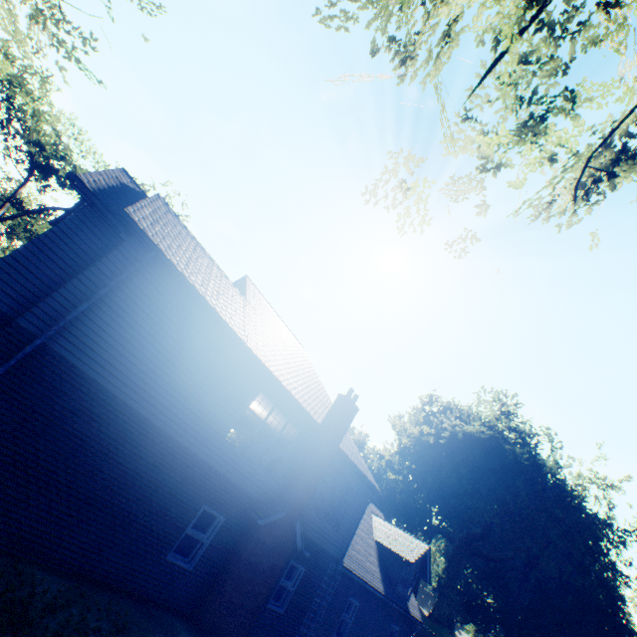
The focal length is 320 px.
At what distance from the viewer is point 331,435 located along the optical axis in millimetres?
12992

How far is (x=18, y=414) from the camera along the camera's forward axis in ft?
22.9

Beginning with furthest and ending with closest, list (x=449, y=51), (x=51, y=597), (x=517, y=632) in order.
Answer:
1. (x=517, y=632)
2. (x=51, y=597)
3. (x=449, y=51)

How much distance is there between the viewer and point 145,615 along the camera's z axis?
7.91 metres

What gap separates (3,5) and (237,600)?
1410cm

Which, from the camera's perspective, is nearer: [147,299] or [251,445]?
[147,299]

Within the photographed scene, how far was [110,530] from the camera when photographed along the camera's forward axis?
27.0 feet

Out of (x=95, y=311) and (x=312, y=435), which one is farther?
(x=312, y=435)

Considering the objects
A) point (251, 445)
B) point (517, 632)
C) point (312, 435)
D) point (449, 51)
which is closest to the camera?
point (449, 51)

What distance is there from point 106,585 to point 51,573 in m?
1.66

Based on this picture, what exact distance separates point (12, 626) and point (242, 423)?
18.5 metres

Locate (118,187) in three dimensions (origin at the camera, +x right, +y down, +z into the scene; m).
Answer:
(-5.87, -3.85, 9.37)

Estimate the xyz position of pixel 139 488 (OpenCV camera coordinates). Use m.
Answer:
(-4.86, 4.62, 8.67)

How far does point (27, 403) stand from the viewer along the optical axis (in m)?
7.09

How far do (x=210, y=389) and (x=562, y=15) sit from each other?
10438mm

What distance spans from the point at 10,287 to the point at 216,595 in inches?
404

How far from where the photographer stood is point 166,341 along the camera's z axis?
9.10m

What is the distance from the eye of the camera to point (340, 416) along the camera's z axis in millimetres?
13344

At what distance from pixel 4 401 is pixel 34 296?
2422 millimetres

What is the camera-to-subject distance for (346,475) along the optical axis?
14.6 meters

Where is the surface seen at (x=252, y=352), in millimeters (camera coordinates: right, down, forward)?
(-2190, 1136, 10539)

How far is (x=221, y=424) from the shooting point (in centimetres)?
1030

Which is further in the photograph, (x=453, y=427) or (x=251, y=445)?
(x=453, y=427)
